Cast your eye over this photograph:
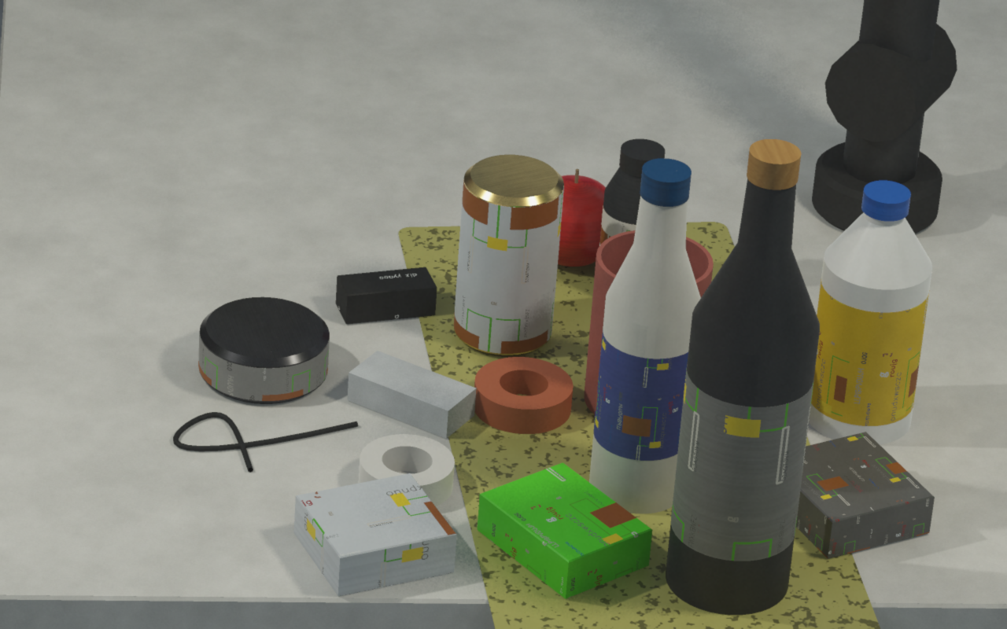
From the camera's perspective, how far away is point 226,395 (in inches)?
104.11

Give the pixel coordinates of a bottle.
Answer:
[746,407]

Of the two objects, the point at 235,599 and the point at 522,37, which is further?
the point at 522,37

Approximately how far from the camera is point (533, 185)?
266.6 cm

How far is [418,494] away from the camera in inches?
98.92

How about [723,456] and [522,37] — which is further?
[522,37]

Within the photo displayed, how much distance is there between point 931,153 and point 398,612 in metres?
0.714

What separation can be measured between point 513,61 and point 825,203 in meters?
0.312

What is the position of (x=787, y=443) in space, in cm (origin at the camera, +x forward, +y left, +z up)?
(242.0, -16.9, -7.7)

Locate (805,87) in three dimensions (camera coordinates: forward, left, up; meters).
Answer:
(3.073, -0.228, 0.171)

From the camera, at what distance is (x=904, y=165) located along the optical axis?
2874 mm

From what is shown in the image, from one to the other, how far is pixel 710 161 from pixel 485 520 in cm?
52.7

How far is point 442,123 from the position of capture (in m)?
2.987

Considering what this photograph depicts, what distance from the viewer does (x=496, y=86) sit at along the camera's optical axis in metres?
3.042

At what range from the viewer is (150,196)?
9.409ft

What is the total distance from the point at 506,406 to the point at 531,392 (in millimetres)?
50

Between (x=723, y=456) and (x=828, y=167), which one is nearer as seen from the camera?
(x=723, y=456)

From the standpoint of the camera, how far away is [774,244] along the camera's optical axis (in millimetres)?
2366
